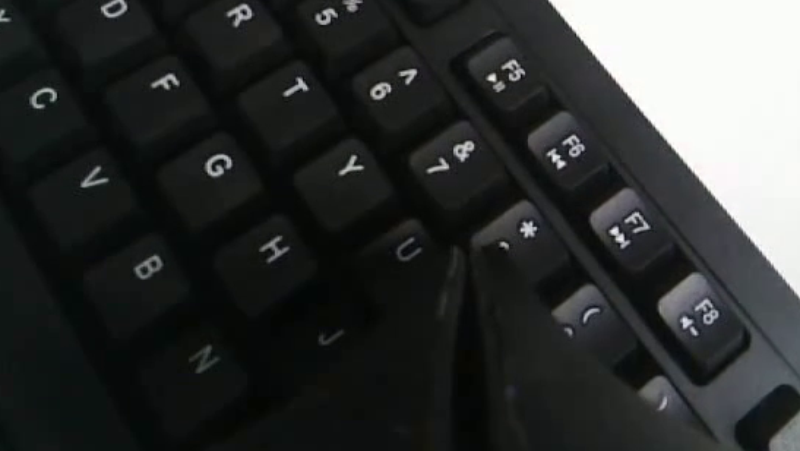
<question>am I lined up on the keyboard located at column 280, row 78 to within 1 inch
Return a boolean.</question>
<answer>false</answer>
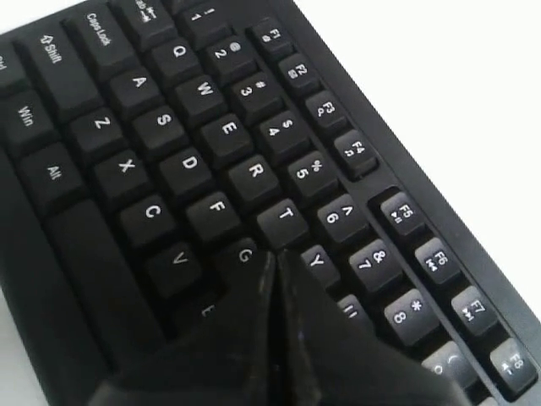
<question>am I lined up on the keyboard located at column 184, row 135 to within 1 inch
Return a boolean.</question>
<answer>false</answer>
